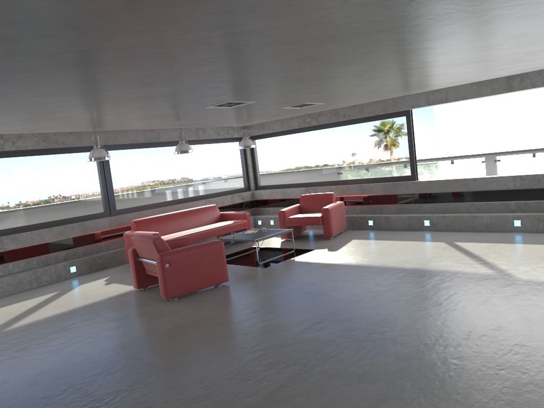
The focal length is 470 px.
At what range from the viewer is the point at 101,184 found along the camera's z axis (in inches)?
386

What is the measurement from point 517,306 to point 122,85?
4.52 meters

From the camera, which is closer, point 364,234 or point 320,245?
point 320,245

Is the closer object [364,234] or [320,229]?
[364,234]

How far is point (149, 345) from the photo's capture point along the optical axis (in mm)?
4885

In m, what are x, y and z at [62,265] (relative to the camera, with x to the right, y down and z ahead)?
(-3.87, 1.14, 8.71)

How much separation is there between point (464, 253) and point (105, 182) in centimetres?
704

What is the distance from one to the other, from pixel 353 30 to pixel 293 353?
9.15 ft

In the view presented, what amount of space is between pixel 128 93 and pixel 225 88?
3.65ft

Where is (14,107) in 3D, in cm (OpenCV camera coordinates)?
(-277, -104, 508)

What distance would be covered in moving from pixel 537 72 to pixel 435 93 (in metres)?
1.80

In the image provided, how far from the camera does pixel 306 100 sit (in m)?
7.63

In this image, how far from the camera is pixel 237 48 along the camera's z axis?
3.65 m

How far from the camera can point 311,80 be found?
5619mm

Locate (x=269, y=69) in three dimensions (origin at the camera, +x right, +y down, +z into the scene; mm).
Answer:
(-24, -1325, 4655)

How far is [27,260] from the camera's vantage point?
855cm

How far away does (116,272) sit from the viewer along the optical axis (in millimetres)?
8819

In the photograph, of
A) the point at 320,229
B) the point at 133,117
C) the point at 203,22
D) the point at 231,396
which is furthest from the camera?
the point at 320,229

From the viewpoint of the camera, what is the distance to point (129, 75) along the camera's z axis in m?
4.17

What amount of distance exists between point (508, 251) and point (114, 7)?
6528mm

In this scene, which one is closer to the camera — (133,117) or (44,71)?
(44,71)

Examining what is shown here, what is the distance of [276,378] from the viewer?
382 cm

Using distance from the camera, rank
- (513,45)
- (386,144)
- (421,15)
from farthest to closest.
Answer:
(386,144)
(513,45)
(421,15)
